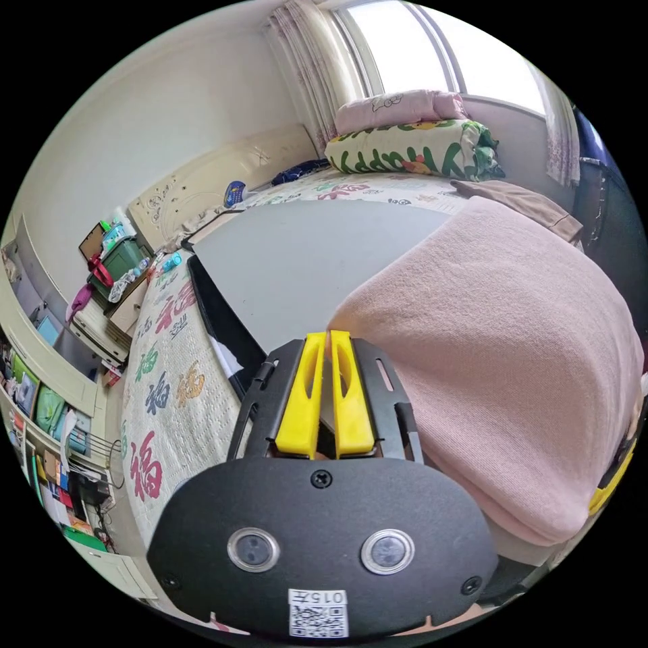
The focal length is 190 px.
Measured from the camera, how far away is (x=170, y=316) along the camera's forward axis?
572 mm

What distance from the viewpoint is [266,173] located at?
2045mm

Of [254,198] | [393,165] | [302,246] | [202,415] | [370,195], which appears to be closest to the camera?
[202,415]

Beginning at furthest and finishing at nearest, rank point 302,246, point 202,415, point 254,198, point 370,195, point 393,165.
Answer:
point 254,198
point 393,165
point 370,195
point 302,246
point 202,415

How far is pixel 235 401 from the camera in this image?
0.926 ft

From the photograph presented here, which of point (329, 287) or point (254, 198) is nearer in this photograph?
point (329, 287)

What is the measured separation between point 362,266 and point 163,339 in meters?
0.647

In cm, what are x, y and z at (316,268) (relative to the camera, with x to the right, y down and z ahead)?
(-2.3, -13.5, 39.8)

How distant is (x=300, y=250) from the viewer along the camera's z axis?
18.95 inches

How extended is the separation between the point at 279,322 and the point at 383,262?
22.8cm

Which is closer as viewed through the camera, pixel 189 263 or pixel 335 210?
pixel 335 210

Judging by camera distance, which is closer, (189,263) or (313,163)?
(189,263)

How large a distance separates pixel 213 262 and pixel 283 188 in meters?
1.407

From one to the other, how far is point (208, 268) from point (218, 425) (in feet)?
2.146

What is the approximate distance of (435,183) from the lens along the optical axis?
28.77 inches

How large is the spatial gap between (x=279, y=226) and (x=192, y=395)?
0.694 metres

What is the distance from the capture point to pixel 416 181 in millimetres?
795

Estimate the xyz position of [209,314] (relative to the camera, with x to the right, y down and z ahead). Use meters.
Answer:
(-0.315, -0.046, 0.452)

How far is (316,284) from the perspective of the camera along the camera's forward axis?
1.195 ft

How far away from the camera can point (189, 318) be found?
0.495 metres

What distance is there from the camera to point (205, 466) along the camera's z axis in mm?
222

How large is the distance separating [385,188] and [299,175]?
175.5 centimetres

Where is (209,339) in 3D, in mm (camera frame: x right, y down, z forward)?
(-276, 20, 397)
